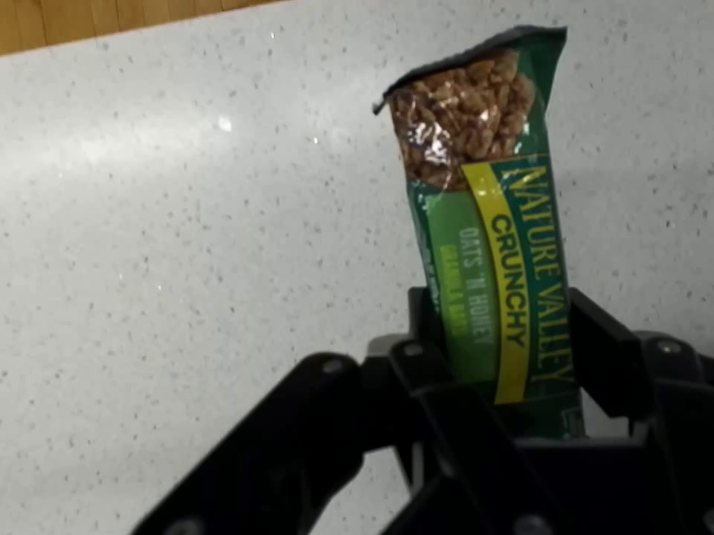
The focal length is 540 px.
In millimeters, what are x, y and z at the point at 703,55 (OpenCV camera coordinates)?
(158, -97, 235)

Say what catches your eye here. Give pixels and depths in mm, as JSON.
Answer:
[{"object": "green packet", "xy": [489, 246], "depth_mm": 141}]

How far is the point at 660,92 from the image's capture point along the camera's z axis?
240mm

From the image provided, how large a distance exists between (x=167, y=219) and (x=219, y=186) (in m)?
0.033

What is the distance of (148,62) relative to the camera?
0.934ft

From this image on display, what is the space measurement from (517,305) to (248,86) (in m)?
0.194

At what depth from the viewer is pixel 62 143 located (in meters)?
0.297

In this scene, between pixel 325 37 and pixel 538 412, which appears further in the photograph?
pixel 325 37

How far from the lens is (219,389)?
11.46 inches

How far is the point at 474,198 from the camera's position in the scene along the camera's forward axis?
0.140 m

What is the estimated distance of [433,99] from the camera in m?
0.140

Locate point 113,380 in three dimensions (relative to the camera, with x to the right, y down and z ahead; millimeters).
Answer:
(-129, 61, 302)

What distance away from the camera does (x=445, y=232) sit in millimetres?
143

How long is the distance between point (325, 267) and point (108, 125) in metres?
0.135

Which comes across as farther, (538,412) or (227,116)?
(227,116)

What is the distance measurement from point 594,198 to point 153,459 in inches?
10.40

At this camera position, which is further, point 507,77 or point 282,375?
point 282,375

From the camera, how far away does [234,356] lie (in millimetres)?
288
